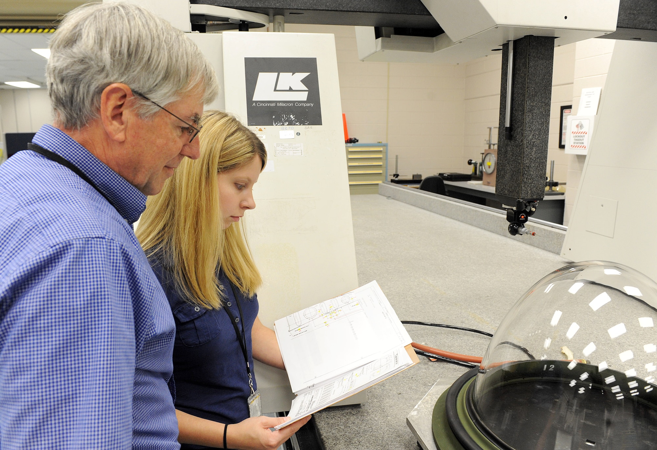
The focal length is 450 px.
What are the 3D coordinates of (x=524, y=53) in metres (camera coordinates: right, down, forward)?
(0.47, -0.41, 1.07)

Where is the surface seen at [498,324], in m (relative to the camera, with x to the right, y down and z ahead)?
(0.60, 0.35, 1.58)

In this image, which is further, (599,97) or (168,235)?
(599,97)

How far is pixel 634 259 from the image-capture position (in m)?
1.74

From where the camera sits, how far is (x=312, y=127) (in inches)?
47.4

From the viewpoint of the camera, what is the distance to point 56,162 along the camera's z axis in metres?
0.48

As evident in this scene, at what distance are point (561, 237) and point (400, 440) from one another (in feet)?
5.72

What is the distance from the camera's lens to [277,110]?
3.91ft

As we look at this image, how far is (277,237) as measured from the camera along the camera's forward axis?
1.21 m

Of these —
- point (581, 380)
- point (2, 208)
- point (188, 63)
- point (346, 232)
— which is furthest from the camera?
point (346, 232)

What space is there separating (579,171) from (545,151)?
116 inches

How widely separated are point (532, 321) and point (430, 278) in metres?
1.24

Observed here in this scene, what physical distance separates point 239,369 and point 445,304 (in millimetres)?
1058

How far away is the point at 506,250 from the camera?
8.37 feet

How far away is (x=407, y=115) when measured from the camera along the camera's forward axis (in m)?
7.11

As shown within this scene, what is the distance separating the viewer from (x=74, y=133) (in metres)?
0.50

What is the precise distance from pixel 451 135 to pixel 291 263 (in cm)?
662

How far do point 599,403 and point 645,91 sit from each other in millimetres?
1452

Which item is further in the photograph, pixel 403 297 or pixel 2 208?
pixel 403 297

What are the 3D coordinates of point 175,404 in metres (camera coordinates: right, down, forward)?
(-0.31, 0.37, 0.91)

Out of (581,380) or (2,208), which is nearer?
(2,208)

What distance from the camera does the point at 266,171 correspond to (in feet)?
3.89

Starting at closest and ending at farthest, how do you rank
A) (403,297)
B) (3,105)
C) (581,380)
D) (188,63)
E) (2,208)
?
(2,208) < (188,63) < (581,380) < (403,297) < (3,105)
